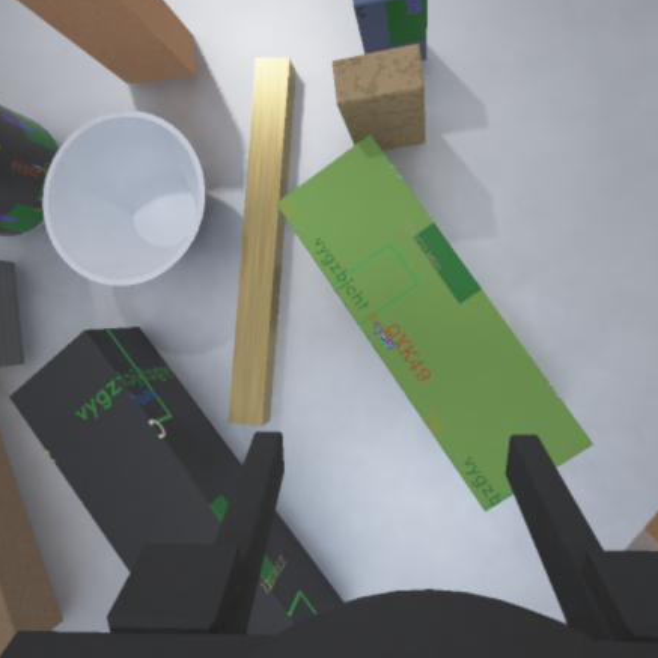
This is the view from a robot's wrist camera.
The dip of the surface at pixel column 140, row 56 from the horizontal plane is 90°.
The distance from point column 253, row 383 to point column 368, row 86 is 16 cm.
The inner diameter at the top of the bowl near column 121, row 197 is 8 cm.
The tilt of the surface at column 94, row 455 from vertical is 90°.
